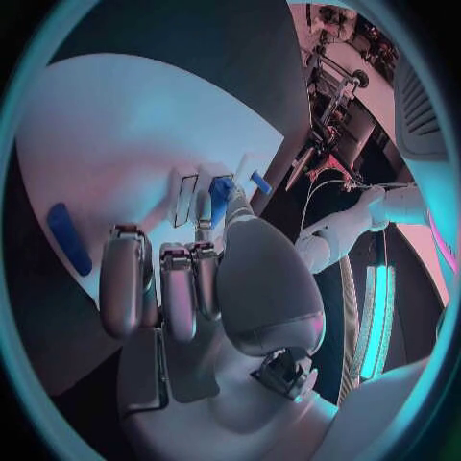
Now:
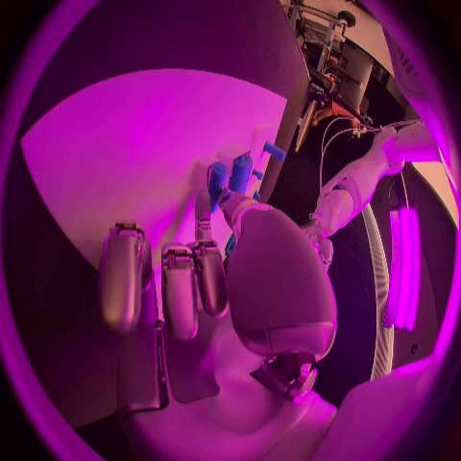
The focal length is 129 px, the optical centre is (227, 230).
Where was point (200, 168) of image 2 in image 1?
[176, 175]
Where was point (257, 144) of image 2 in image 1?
[245, 171]
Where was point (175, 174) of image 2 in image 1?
[149, 172]
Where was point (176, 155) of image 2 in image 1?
[154, 153]
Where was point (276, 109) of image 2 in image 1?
[271, 144]
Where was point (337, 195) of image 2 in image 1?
[315, 241]
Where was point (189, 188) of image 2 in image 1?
[163, 192]
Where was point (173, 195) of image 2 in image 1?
[144, 194]
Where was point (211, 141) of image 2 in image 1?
[195, 152]
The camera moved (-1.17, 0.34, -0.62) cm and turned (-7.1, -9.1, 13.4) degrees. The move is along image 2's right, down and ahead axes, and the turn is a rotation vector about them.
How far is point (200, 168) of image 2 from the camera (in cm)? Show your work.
Same point in image 1: (176, 175)
Lens distortion: too large to triangulate
Depth by eye: about 11.8 cm
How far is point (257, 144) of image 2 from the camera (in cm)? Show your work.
Same point in image 1: (245, 171)
Lens distortion: too large to triangulate
Depth by eye: about 19.9 cm
